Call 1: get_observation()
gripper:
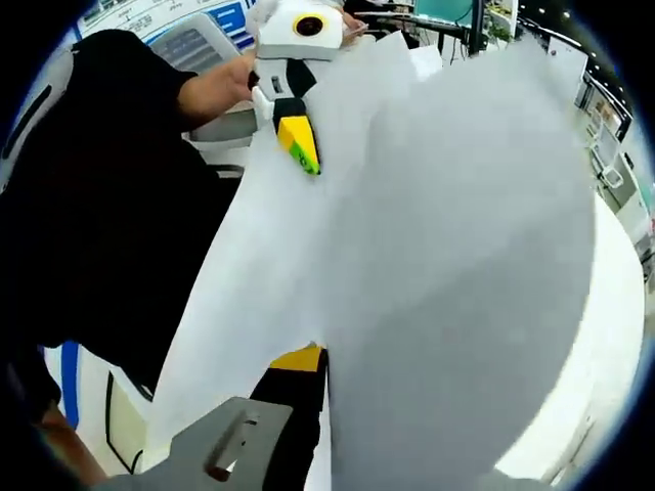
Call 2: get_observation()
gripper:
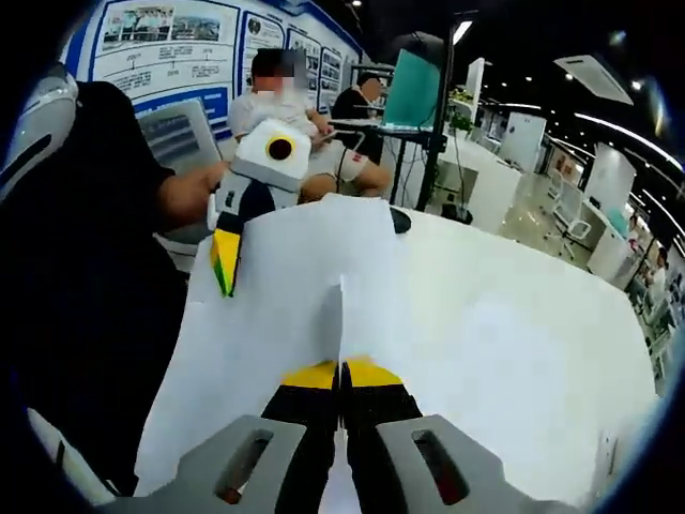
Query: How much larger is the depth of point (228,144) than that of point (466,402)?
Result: 129.9 centimeters
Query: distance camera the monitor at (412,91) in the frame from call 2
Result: 50.3 centimeters
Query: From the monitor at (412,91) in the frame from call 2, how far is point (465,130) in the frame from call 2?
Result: 246.6 centimeters
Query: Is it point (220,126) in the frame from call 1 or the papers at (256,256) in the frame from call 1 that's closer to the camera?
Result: The papers at (256,256) in the frame from call 1
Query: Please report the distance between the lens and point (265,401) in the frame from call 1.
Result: 6.1 centimeters
